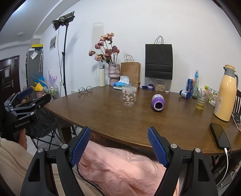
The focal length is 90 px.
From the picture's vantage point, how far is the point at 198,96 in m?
0.420

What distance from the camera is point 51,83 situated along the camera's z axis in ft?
5.961

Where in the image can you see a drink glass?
(201, 100)

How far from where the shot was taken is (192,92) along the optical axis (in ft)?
2.240

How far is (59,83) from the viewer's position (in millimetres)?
1632

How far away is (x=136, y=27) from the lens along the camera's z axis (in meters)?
0.766

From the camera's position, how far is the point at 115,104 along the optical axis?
46.9 centimetres

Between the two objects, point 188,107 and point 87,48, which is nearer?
point 188,107

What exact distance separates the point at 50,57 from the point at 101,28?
1.610 m

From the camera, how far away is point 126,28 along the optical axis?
81.1 cm

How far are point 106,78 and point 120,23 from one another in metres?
0.741

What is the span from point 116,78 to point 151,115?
689 millimetres

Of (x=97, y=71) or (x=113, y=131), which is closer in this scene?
(x=113, y=131)

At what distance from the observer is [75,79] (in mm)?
1379

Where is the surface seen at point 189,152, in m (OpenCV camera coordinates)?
(0.068, 0.048, 0.060)

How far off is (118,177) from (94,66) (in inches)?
48.39

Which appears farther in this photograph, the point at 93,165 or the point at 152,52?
the point at 152,52

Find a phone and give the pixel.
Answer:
(219, 136)

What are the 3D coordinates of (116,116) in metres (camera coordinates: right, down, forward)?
(-0.010, 0.054, 0.357)

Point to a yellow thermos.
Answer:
[225,93]
